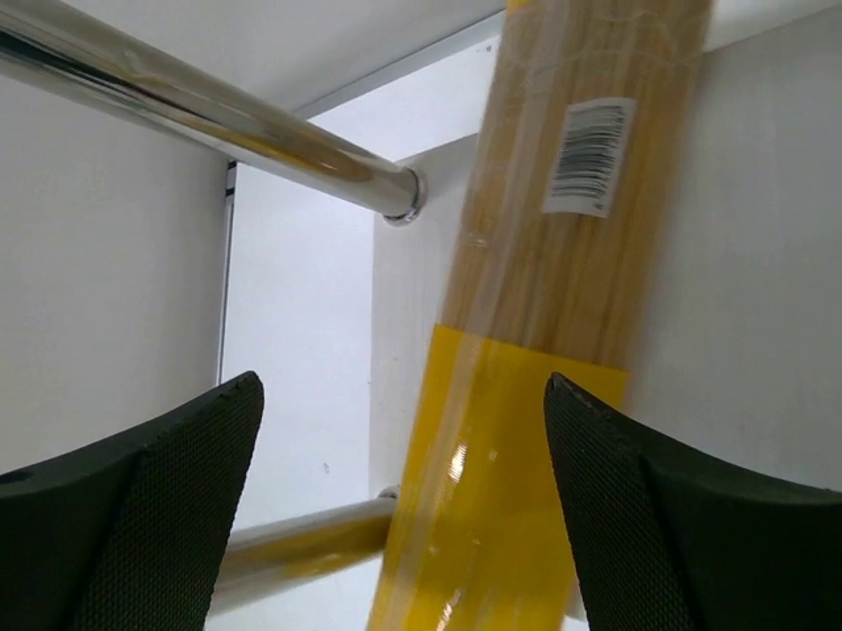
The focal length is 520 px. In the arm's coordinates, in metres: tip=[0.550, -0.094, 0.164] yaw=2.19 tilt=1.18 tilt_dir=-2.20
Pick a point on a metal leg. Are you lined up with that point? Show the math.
Metal leg: pixel (57, 49)
Spot straight below the gripper: (471, 385)
Gap right in the picture ≈ -0.060 m
Gap up in the picture ≈ 0.088 m
Picture right, in the arm's axes = (cos(yaw), sin(yaw)) = (cos(2.19), sin(2.19)) = (-0.580, 0.814)
Picture up, in the arm's axes = (-sin(yaw), cos(yaw)) = (-0.814, -0.580)
Move = gap right · picture right + gap up · picture up = -0.060 · (-0.580, 0.814) + 0.088 · (-0.814, -0.580) = (-0.037, -0.100) m
New position = tip + move = (0.550, -0.094) + (-0.037, -0.100) = (0.513, -0.194) m
Length of the move = √((-0.037)² + (-0.100)²) = 0.107 m
Lined up (within 0.02 m)? 0.107 ≥ 0.02, so no
